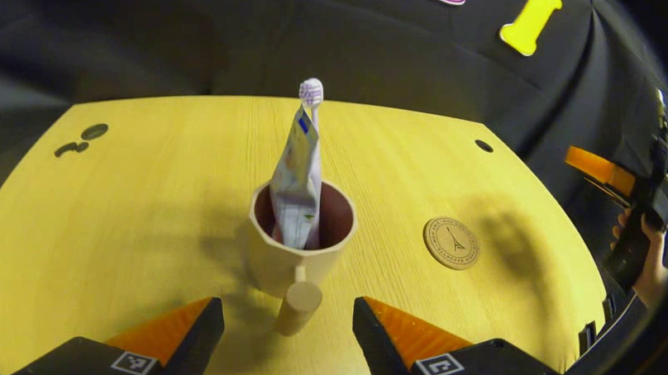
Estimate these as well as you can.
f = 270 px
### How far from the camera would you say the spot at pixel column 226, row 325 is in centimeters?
18.8 centimetres.

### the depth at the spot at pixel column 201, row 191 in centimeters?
29.3 centimetres.

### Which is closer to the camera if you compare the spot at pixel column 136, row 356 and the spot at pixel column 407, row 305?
The spot at pixel column 136, row 356.

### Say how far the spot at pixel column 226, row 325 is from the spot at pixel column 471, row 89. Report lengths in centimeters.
70.5 centimetres.

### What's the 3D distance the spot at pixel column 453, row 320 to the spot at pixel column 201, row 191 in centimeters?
34.7 centimetres.

